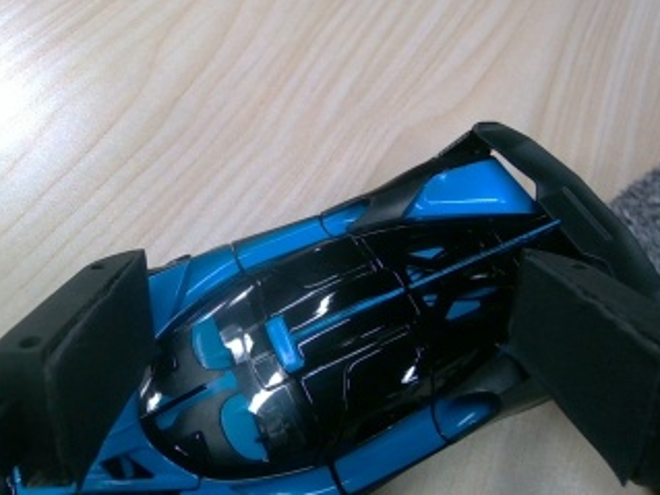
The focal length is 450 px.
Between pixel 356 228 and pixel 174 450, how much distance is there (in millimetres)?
64

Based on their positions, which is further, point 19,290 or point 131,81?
point 131,81

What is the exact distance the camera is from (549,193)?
0.121 meters

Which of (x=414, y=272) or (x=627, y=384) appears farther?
(x=414, y=272)

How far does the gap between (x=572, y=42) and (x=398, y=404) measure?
0.623 ft

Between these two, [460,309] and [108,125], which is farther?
[108,125]

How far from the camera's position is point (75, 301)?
67 mm

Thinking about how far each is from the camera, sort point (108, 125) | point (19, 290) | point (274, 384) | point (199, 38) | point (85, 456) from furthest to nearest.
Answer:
point (199, 38), point (108, 125), point (19, 290), point (274, 384), point (85, 456)

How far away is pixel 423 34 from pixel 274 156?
94mm

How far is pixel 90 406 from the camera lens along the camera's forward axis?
0.063 metres

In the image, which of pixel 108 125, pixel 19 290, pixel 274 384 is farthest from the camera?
pixel 108 125

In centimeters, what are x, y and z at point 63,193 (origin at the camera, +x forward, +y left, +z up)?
(13.8, 8.7, 1.7)

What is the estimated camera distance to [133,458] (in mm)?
81

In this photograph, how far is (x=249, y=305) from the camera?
99mm

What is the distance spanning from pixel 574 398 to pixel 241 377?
0.199 ft

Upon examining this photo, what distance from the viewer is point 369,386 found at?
91 mm

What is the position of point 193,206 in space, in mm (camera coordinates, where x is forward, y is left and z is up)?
(142, 44, 13)

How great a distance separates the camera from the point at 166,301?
0.327 feet

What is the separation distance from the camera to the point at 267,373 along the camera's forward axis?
90mm

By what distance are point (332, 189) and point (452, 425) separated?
0.273 ft

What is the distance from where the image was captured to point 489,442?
0.121 meters

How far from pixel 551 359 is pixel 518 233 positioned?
42mm

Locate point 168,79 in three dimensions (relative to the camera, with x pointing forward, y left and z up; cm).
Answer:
(16.6, 6.2, 6.4)
